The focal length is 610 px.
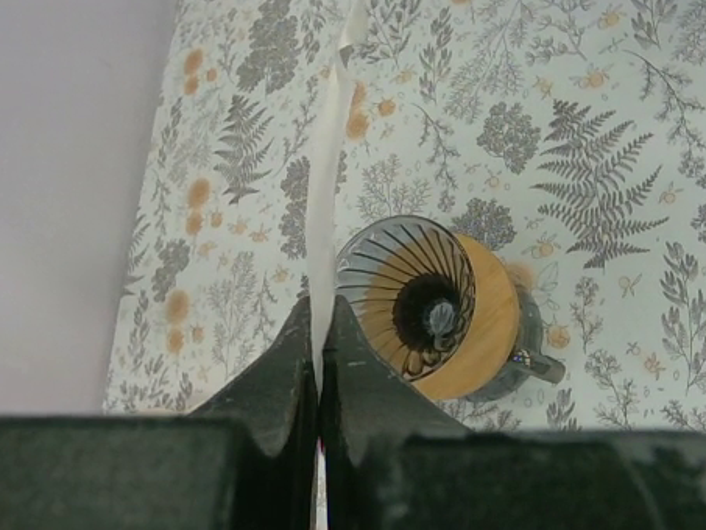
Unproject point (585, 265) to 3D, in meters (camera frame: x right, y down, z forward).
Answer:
(0.185, 0.000, 0.495)

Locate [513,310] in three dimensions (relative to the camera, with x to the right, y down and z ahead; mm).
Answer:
(106, 30, 410)

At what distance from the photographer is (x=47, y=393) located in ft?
2.385

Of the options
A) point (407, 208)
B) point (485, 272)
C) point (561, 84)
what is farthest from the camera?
point (407, 208)

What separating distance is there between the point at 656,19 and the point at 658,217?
0.175 m

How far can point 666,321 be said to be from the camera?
0.455 metres

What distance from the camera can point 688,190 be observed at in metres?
0.467

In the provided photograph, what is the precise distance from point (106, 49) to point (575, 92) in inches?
24.82

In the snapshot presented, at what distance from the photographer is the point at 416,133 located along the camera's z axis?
2.013 ft

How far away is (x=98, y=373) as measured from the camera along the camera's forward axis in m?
0.786

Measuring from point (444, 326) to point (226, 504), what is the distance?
0.422m

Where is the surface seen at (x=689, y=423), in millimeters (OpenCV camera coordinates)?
(232, 109, 434)

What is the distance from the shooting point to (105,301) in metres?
0.799

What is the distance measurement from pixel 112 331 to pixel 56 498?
2.730 feet

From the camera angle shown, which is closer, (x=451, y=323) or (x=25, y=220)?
(x=451, y=323)

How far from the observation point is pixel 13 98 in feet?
2.329

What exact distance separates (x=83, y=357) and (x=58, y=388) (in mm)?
48

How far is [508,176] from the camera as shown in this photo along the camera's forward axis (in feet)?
1.800

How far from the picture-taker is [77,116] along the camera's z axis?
2.560 feet

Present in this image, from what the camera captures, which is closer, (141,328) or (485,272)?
(485,272)

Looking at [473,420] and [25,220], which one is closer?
[473,420]

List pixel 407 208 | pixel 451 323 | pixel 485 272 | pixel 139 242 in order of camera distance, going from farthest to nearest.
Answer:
1. pixel 139 242
2. pixel 407 208
3. pixel 451 323
4. pixel 485 272

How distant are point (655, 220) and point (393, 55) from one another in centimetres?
32.4
